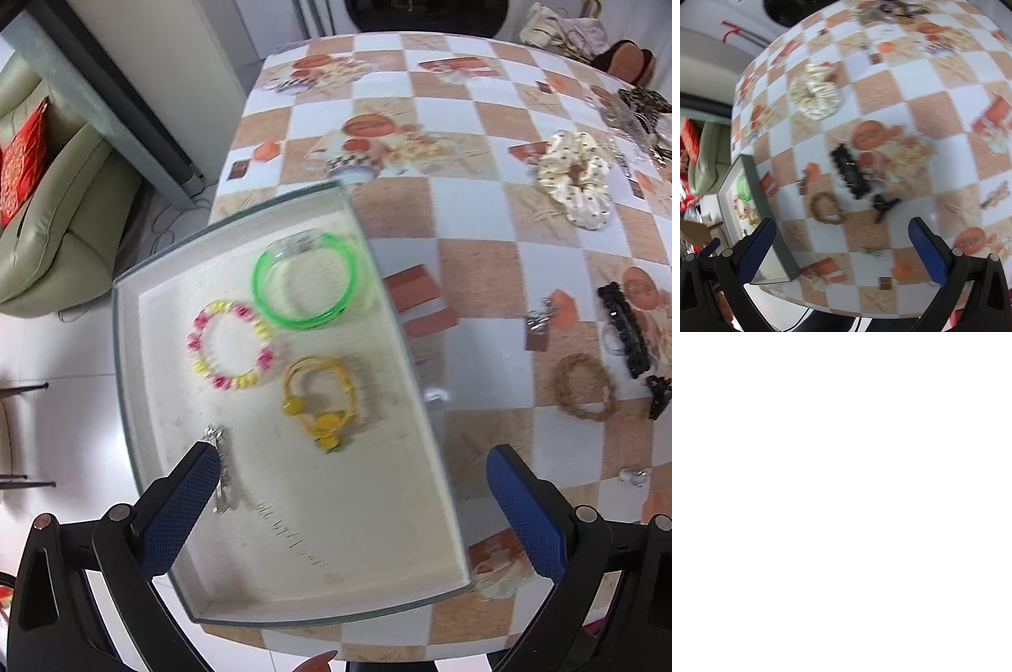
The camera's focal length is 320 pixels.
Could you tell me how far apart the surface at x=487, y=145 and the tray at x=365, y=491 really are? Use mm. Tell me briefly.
321 millimetres
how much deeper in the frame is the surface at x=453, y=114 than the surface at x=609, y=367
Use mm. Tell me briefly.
About 78 millimetres.
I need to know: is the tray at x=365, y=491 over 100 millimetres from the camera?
Yes
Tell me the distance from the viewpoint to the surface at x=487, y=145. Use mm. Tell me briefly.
246 millimetres from the camera.
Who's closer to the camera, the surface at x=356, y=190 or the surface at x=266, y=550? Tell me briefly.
The nearer one is the surface at x=266, y=550.
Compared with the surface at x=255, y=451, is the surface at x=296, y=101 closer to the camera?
No
